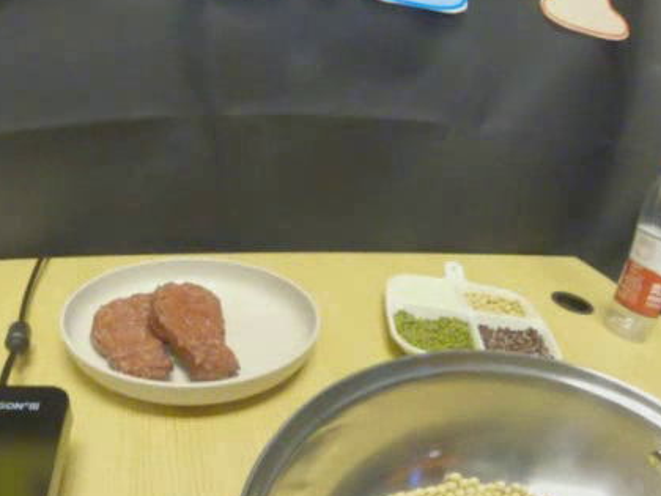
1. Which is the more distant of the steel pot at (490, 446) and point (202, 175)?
point (202, 175)
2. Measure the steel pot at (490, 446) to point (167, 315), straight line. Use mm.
268
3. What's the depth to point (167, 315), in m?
0.384
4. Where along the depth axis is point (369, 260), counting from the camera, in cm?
64.7
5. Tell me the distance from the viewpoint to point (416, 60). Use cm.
64.0
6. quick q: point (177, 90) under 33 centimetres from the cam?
nope
